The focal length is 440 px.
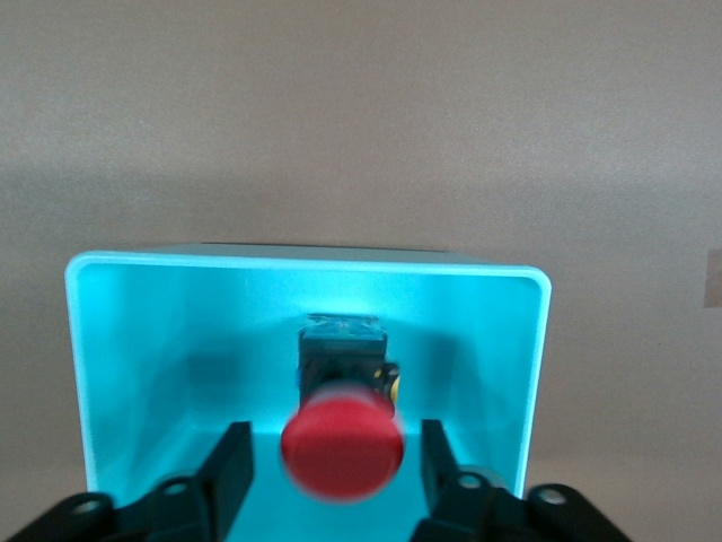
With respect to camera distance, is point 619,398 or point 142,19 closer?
point 142,19

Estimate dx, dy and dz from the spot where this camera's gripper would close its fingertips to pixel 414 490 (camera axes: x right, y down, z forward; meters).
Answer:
(0.032, 0.029, 0.021)

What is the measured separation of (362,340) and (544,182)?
0.358 ft

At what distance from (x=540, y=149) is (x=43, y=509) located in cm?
29.4

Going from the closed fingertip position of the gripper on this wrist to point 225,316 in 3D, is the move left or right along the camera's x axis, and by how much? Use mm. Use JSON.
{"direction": "left", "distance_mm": 53}

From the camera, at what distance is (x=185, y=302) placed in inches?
7.62

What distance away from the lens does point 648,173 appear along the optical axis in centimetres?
19.8

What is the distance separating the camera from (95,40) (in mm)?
173

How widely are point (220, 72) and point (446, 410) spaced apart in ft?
0.601

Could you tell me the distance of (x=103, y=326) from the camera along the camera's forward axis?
0.456 ft

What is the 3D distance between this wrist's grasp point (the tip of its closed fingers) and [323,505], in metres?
0.033

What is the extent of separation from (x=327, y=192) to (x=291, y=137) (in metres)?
0.028

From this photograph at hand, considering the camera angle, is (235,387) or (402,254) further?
(235,387)

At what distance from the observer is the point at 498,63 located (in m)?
0.184

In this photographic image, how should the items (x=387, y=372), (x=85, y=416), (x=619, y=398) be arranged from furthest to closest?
(x=619, y=398), (x=387, y=372), (x=85, y=416)

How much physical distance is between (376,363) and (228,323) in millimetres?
76

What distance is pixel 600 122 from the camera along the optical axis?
0.631 ft

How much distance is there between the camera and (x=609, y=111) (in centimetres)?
19.1

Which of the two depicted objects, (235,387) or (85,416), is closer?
(85,416)

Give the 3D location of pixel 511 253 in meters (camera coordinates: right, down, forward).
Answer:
(0.068, -0.010, 0.202)

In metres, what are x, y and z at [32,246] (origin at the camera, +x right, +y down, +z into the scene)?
(-0.144, -0.013, 0.188)

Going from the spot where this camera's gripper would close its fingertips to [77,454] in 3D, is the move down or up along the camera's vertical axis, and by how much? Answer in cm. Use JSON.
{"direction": "down", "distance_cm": 2.4}

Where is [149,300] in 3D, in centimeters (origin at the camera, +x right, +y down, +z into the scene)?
(-8.1, 0.9, 16.5)

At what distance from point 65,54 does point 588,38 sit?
215mm

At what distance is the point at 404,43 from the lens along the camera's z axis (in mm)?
180

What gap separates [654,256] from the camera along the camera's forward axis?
0.680 ft

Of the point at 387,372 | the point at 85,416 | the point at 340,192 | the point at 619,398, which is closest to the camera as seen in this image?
the point at 85,416
